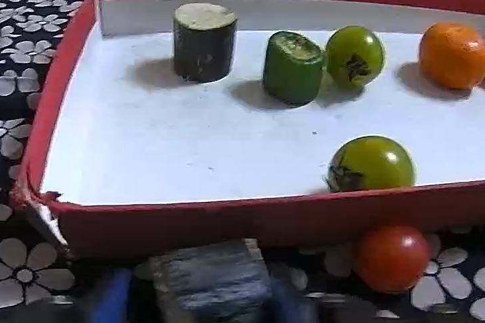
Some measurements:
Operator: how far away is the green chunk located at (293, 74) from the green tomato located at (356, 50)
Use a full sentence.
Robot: The actual distance between the green tomato located at (356, 50) and the green chunk located at (293, 74) is close to 0.037 meters.
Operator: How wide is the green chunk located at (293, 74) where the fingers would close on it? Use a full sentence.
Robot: Measured across, the green chunk located at (293, 74) comes to 0.030 meters.
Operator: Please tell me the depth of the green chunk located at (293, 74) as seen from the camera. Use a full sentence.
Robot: The green chunk located at (293, 74) is at a depth of 0.247 meters.
